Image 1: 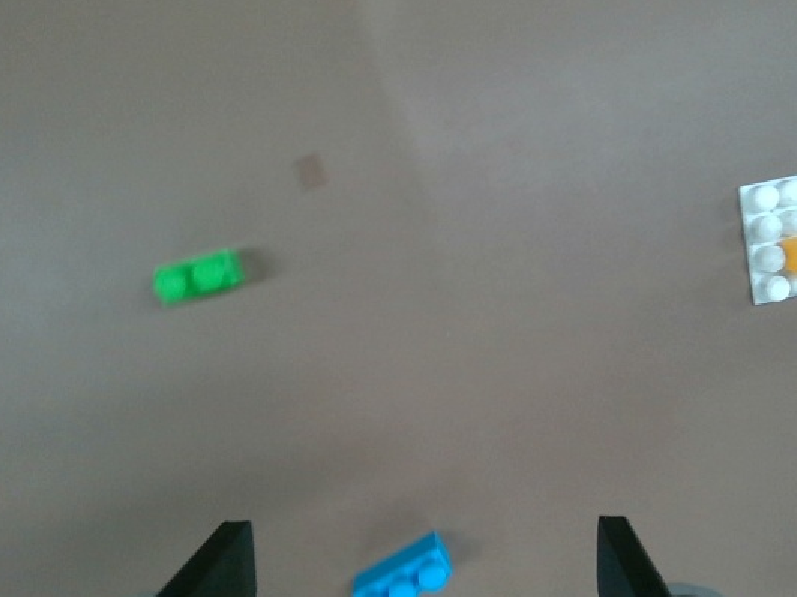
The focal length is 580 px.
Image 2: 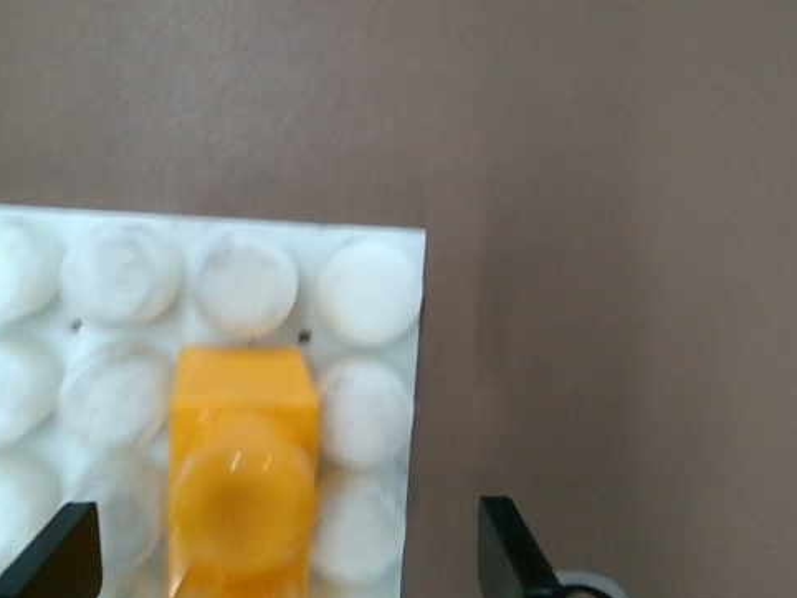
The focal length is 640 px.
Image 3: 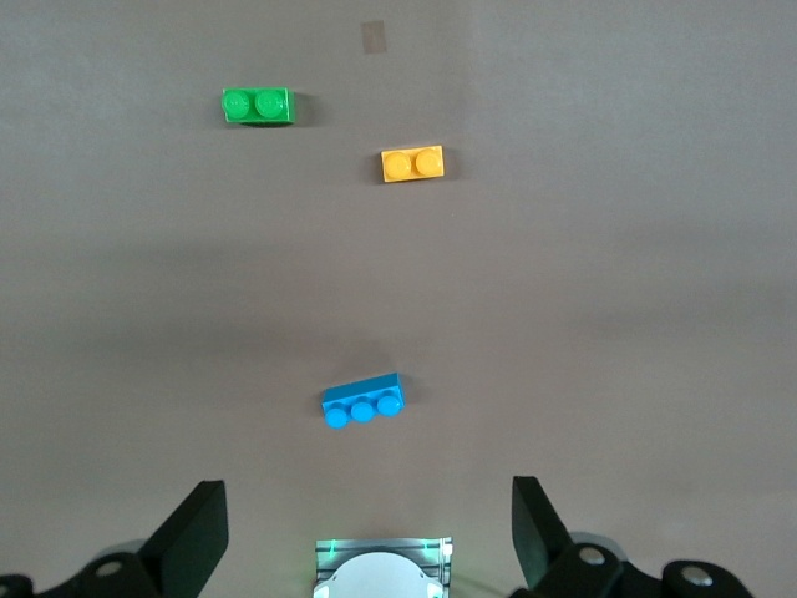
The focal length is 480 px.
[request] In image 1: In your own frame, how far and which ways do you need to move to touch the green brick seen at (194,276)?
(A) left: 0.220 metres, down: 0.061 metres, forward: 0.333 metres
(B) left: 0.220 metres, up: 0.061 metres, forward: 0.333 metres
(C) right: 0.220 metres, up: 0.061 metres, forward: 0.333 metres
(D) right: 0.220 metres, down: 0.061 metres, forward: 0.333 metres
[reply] (B) left: 0.220 metres, up: 0.061 metres, forward: 0.333 metres
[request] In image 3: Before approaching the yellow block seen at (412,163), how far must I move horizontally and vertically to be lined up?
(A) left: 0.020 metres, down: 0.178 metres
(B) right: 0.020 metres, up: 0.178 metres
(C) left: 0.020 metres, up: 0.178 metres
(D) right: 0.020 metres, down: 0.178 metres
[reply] (B) right: 0.020 metres, up: 0.178 metres
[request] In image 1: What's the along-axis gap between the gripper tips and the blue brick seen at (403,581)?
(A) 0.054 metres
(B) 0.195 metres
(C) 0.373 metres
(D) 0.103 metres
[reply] (C) 0.373 metres
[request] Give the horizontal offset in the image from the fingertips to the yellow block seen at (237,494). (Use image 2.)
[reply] Left: 0.007 metres
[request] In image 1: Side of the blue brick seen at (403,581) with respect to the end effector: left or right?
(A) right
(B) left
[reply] (B) left
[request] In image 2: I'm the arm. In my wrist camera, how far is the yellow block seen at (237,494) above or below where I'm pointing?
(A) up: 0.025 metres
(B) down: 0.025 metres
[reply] (A) up: 0.025 metres
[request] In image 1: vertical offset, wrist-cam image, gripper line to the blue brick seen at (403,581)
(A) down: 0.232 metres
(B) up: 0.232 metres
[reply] (A) down: 0.232 metres
